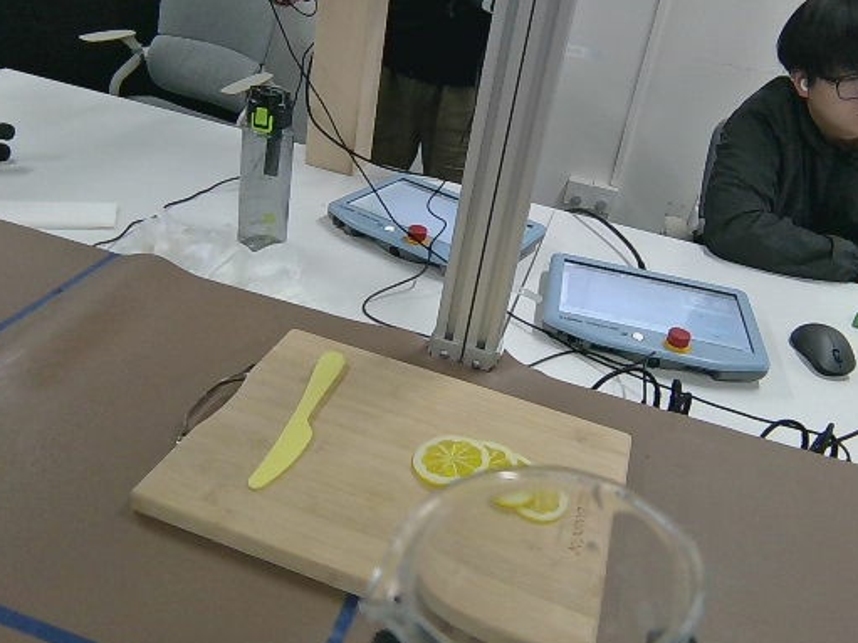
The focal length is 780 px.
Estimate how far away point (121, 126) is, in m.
1.45
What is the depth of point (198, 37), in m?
2.49
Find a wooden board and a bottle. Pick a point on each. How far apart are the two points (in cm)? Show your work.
Wooden board: at (326, 519), depth ≈ 54.1 cm
Bottle: at (267, 116), depth ≈ 100.3 cm
Difference in the image plane ≈ 39.3 cm
Depth difference = 100.3 − 54.1 = 46.2 cm
Distance = √(difference in the image plane² + depth difference²) = √(39.3² + 46.2²) = 60.7 cm
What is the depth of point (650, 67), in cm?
247.7
